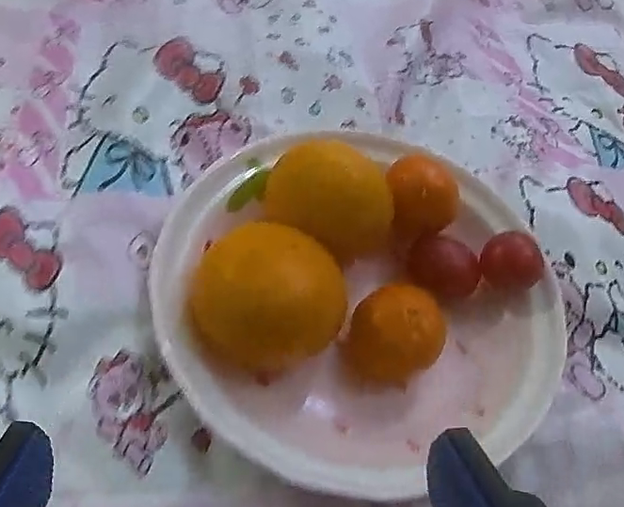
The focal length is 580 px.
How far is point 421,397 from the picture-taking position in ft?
0.853

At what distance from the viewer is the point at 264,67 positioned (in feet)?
1.115

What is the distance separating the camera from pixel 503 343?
0.276 m

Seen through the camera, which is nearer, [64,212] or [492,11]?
[64,212]

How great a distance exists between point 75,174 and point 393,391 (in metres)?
0.190

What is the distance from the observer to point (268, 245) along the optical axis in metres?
0.234

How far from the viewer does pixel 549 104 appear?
38.2 centimetres

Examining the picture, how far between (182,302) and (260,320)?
43mm

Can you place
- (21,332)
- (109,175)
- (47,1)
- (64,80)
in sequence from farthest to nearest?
(47,1), (64,80), (109,175), (21,332)

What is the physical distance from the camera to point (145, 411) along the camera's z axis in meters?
0.225

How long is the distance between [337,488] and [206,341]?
0.084 m

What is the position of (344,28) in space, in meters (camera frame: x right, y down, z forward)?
(0.024, -0.152, 0.373)

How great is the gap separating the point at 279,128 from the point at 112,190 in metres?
0.102

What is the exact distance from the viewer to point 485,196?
0.311 meters

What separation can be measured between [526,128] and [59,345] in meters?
0.305

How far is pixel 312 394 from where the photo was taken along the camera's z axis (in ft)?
0.829

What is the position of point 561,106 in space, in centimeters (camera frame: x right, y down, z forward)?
(18.2, -10.6, 38.4)

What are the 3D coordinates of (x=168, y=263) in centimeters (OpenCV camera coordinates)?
(-6.3, 0.4, 25.1)

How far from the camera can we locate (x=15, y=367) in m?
0.218

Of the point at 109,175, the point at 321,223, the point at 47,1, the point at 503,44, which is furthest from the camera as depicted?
the point at 503,44

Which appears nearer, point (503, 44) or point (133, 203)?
point (133, 203)

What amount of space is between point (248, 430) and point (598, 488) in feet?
0.554
